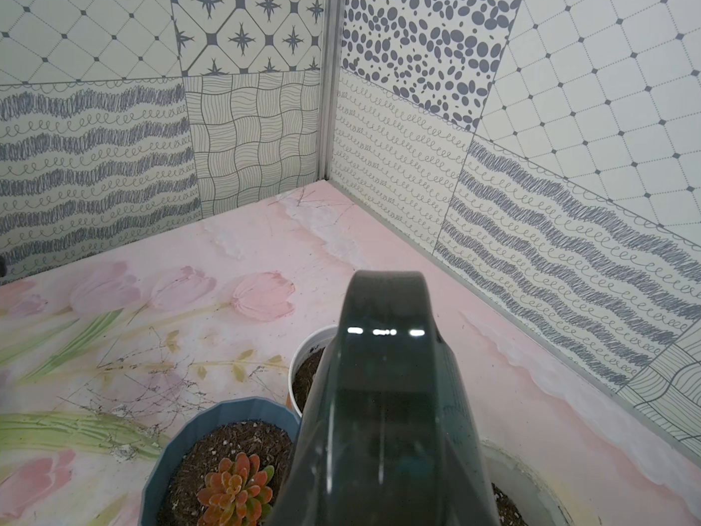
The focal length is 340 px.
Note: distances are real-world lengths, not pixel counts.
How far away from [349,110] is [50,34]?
0.53 meters

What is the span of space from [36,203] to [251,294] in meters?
0.36

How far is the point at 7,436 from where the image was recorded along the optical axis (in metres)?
0.42

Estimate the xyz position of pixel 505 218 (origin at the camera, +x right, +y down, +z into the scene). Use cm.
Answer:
(29.0, -7.7, 60.2)

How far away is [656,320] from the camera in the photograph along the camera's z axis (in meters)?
0.48

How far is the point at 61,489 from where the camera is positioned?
39.3cm

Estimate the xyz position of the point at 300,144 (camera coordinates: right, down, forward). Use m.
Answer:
(-0.127, -0.287, 0.864)

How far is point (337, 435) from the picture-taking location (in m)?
0.07

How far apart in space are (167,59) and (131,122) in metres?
0.12

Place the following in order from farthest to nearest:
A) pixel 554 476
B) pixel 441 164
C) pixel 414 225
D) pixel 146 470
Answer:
pixel 414 225, pixel 441 164, pixel 554 476, pixel 146 470

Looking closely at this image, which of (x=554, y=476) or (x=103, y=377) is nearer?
(x=554, y=476)

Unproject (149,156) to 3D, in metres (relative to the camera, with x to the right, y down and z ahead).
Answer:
(-0.372, -0.187, 0.647)

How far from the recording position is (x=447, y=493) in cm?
6.1

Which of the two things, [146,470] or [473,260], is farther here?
[473,260]

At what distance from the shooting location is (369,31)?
679mm

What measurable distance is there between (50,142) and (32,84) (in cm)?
7.9

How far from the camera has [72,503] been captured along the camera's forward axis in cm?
38.6

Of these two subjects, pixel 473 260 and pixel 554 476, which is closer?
pixel 554 476

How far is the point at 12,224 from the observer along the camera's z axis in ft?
1.88

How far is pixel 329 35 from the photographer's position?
73.8cm

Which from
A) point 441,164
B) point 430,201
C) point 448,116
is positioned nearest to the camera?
point 448,116

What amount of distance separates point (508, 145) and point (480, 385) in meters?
0.38

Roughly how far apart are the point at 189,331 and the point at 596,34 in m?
0.70
